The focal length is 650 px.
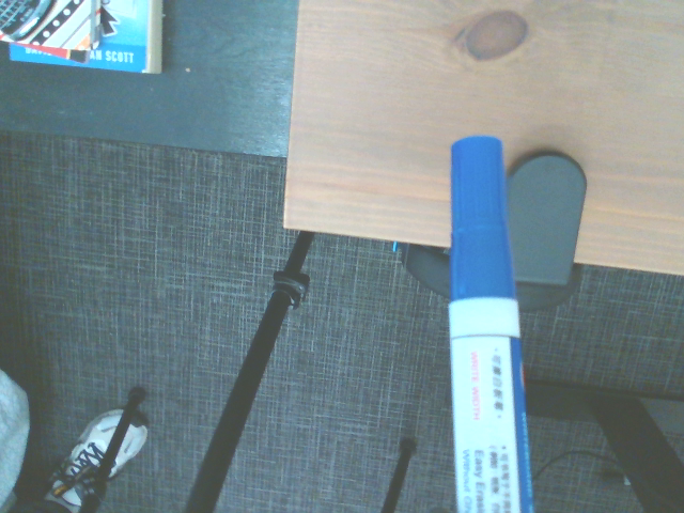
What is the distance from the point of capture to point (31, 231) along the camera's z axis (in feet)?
4.17

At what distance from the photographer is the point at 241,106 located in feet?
2.08

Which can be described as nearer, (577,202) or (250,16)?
(577,202)

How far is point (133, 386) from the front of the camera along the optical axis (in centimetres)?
135.6

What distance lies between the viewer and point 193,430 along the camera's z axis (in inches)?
54.27

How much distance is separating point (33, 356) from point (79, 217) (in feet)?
1.10

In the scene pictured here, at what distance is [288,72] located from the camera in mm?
618

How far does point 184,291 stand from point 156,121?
2.200ft

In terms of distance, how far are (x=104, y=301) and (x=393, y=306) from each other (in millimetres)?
578

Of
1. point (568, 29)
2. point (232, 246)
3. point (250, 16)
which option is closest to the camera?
point (568, 29)

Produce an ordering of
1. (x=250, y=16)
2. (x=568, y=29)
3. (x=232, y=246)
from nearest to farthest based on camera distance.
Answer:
1. (x=568, y=29)
2. (x=250, y=16)
3. (x=232, y=246)

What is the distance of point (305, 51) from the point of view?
332 mm

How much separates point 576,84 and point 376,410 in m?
1.08

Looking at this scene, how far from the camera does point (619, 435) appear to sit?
1.15m

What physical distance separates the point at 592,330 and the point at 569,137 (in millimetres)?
986

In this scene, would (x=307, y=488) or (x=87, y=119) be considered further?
(x=307, y=488)

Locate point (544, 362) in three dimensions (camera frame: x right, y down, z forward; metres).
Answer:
(0.391, 0.219, 1.268)

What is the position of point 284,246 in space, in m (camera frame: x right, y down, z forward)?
(-0.111, -0.008, 1.220)

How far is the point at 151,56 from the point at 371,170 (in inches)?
13.85

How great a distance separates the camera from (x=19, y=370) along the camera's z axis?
137.5 cm

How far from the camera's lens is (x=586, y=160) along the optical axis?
1.105 feet

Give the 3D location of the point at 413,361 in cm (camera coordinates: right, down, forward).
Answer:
(13.7, 22.0, 127.6)

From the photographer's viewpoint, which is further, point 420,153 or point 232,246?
point 232,246
